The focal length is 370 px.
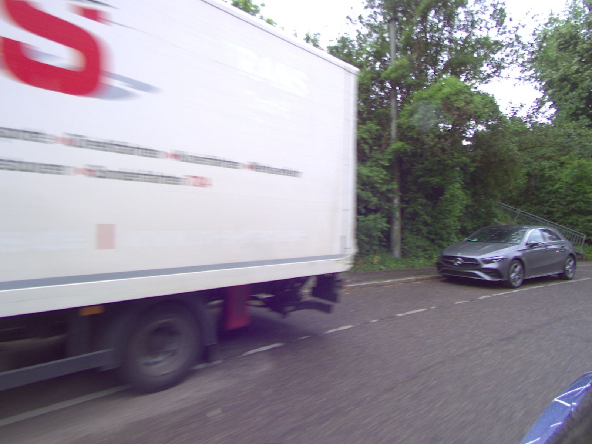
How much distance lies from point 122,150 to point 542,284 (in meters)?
9.90

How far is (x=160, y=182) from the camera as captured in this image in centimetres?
288

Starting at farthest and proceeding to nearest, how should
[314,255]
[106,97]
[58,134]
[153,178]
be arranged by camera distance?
[314,255]
[153,178]
[106,97]
[58,134]

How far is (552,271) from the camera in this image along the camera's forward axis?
9.80 metres

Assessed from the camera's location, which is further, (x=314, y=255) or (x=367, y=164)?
(x=367, y=164)

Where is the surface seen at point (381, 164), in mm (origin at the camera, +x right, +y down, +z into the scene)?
(2839, -1864, 12544)

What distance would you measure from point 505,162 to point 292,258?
1356 centimetres

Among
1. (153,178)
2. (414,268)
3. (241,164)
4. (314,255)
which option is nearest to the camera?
(153,178)

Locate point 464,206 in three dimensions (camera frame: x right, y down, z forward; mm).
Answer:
(6309, -574, 14315)

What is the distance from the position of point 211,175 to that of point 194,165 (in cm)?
18

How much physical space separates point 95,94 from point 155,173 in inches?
26.2

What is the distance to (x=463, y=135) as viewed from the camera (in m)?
13.1

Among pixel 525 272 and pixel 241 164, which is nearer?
pixel 241 164

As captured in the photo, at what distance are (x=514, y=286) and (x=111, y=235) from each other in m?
9.07

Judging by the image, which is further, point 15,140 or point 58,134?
point 58,134

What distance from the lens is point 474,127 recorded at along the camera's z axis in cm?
1227

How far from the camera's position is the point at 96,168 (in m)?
2.50

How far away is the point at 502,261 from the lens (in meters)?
8.68

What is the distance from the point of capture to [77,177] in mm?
2447

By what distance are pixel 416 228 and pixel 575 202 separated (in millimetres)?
11049

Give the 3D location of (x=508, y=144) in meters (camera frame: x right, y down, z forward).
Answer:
(7.28, -2.57, 13.13)

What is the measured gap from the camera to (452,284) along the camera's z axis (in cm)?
902

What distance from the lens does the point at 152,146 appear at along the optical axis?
2.82 m
